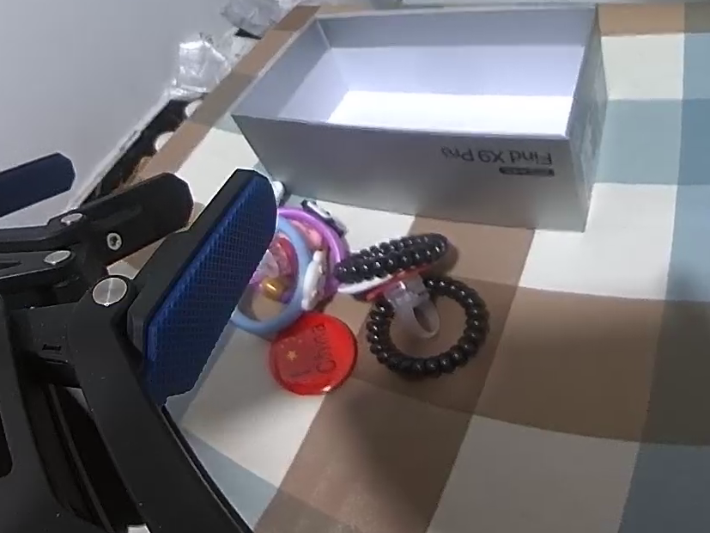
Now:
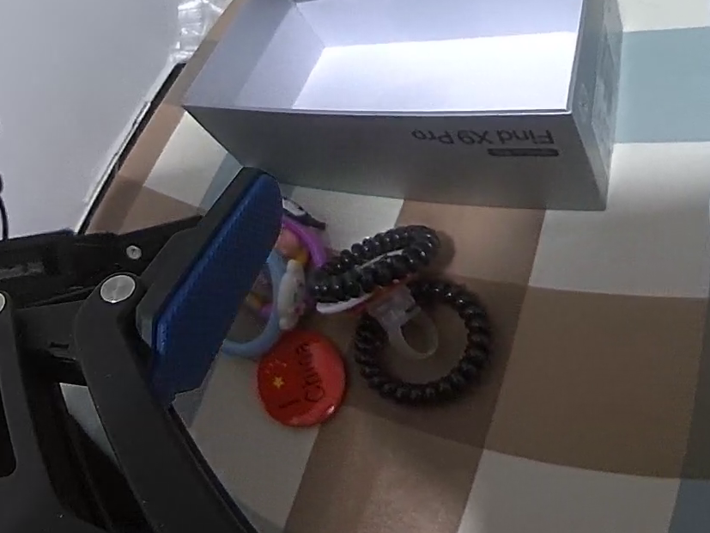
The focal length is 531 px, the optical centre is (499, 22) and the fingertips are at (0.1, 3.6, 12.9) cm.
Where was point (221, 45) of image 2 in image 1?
[267, 73]
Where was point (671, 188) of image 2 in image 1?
[641, 218]
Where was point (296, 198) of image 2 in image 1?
[321, 206]
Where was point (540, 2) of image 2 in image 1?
[542, 66]
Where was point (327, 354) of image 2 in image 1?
[340, 332]
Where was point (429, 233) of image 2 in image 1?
[439, 238]
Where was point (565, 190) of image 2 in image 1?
[553, 214]
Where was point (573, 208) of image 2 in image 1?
[558, 229]
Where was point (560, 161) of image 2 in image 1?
[555, 181]
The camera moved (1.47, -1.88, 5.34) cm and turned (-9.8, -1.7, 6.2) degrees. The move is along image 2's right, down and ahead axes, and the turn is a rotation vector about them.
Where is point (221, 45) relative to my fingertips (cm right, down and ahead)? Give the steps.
In image 1: (267, 73)
Lens distortion: too large to triangulate
Estimated depth: about 23.7 cm
Right of the camera: about -13.7 cm
Down from the camera: about 1.2 cm
Offset = (right, down, depth) - fingertips = (-13.7, 1.2, 23.7) - (0.1, 3.6, 12.9) = (-13.8, -2.4, 10.8) cm
Would the fingertips close on that exact spot? no
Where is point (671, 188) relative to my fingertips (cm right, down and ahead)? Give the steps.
In image 1: (641, 218)
Lens distortion: large, but it has little effect on this depth
Without the rotation = (641, 218) rotated by (9.8, 1.7, -6.2) degrees = (666, 105)
Parallax in y = 105 - 188 = -83 px
Pixels from centre = 105 - 22 = 83 px
Depth = (focal length * move down - pixels from centre * move ahead) / parallax = (531 * (-1.88) - 83 * 5.34) / (-83) = (-998.28 - 443.22) / (-83) = -1441.5 / (-83) = 17.4 cm
Right of the camera: about 6.0 cm
Down from the camera: about 5.8 cm
Offset = (right, down, depth) - fingertips = (6.0, 5.8, 17.4) - (0.1, 3.6, 12.9) = (5.9, 2.2, 4.5) cm
Would the fingertips close on that exact spot? no
